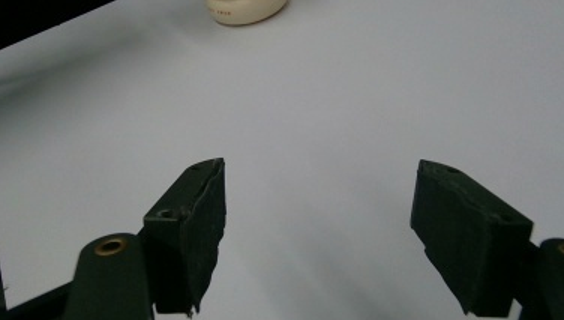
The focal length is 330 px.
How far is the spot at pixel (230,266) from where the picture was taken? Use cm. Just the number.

19.2

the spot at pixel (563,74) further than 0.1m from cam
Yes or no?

Yes.

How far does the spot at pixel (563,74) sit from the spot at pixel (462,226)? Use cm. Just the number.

23.8

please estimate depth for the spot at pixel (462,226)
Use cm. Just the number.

7.6

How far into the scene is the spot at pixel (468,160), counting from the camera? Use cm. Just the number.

20.2

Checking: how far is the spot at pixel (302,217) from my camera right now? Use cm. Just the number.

20.2

